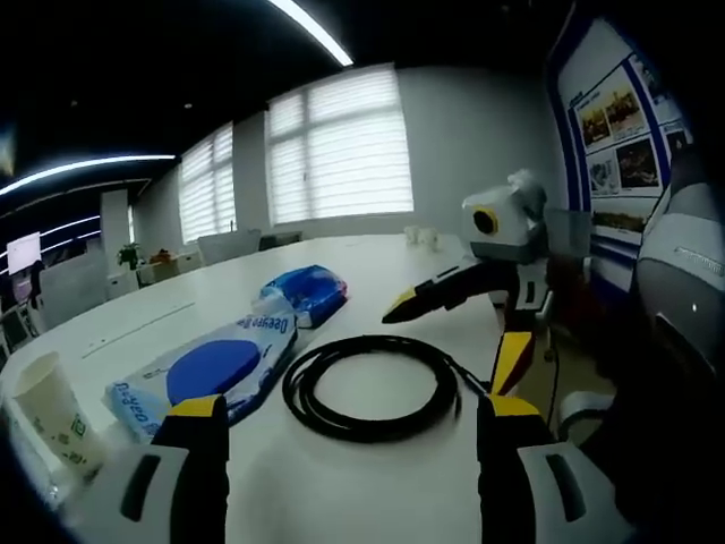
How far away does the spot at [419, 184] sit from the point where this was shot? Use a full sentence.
The spot at [419, 184] appears at a camera distance of 213.7 cm.
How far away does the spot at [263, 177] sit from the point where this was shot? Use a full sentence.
The spot at [263, 177] appears at a camera distance of 293.1 cm.
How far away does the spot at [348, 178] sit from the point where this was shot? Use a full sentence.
The spot at [348, 178] appears at a camera distance of 257.2 cm.
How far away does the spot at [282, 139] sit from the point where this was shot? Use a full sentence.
The spot at [282, 139] appears at a camera distance of 281.5 cm.
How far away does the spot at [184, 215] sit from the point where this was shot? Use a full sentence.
The spot at [184, 215] appears at a camera distance of 392.8 cm.
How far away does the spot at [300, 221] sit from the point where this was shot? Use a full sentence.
The spot at [300, 221] appears at a camera distance of 293.7 cm.
